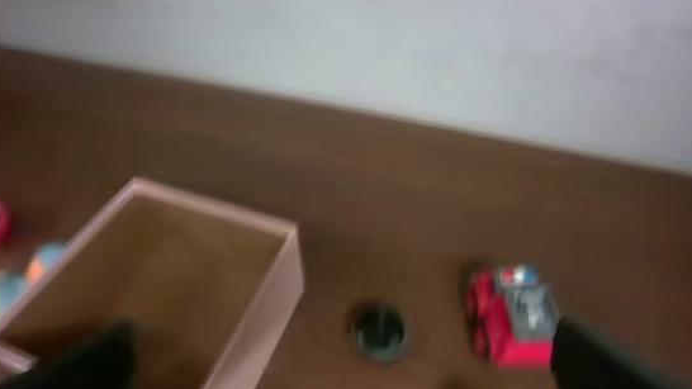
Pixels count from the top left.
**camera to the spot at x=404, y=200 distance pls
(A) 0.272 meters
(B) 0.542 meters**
B

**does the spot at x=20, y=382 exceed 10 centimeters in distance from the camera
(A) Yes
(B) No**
B

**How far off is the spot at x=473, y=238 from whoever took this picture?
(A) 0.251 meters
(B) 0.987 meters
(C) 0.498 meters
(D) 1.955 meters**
C

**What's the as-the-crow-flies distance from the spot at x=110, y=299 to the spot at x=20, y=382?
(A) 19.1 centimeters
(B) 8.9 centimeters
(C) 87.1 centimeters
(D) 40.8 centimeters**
D

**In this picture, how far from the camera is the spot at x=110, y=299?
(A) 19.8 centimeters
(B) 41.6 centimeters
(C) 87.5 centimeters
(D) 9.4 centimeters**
B

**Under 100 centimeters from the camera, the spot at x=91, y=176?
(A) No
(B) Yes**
B

